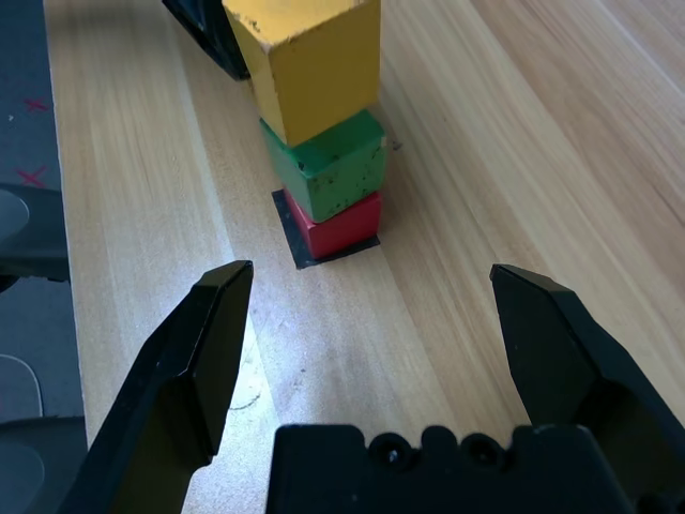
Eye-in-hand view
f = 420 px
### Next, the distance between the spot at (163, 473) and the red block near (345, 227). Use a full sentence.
Going straight from the spot at (163, 473) to the red block near (345, 227) covers 15.7 centimetres.

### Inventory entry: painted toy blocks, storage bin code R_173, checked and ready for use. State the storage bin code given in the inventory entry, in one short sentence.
The storage bin code is R_173.

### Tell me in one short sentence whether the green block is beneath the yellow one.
Yes, the green block is beneath the yellow one.

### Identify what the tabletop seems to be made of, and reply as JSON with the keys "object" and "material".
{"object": "tabletop", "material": "wood or wood laminate"}

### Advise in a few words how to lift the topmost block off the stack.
Grip its sides and lift straight up.

